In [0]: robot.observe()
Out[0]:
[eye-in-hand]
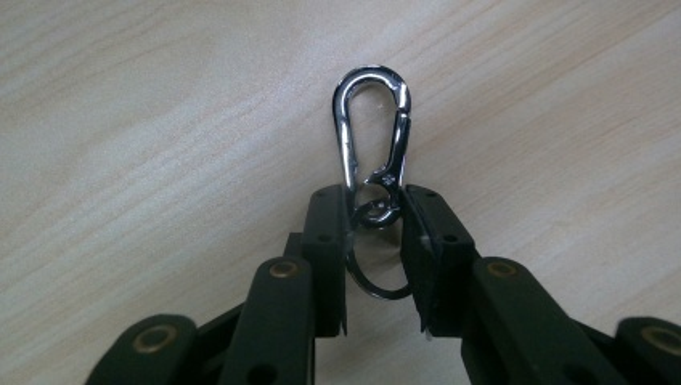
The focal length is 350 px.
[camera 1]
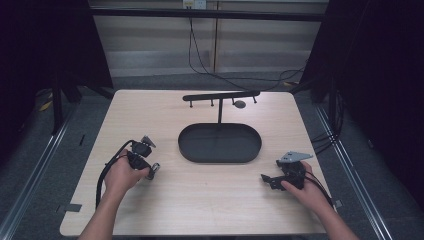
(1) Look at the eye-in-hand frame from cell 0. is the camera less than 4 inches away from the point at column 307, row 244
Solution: Yes.
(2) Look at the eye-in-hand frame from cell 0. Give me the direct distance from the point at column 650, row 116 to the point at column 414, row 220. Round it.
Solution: 4 inches.
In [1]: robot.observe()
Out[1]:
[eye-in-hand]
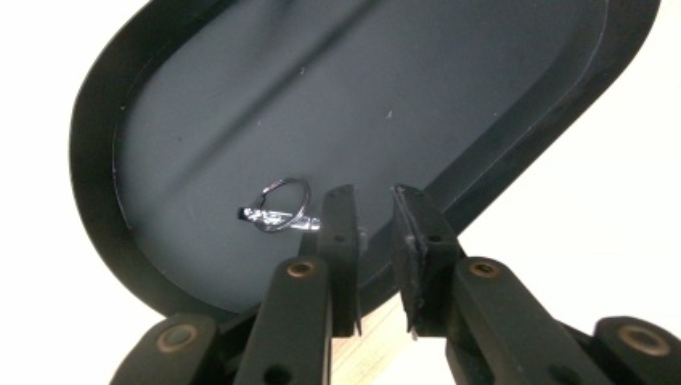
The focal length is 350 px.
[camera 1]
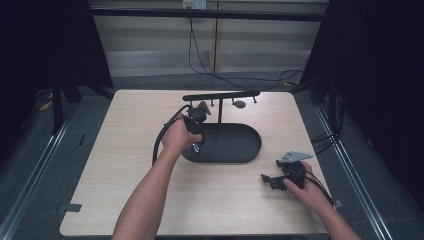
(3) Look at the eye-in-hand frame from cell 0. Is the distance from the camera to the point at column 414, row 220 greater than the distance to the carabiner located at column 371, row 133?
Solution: No.
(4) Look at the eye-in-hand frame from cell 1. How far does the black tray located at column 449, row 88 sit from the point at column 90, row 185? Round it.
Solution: 7 inches.
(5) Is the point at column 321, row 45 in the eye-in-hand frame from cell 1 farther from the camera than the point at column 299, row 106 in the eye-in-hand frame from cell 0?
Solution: Yes.
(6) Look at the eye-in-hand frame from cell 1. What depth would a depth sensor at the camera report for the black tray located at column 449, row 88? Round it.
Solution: 7 inches.
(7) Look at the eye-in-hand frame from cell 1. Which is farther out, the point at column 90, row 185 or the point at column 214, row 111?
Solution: The point at column 214, row 111.
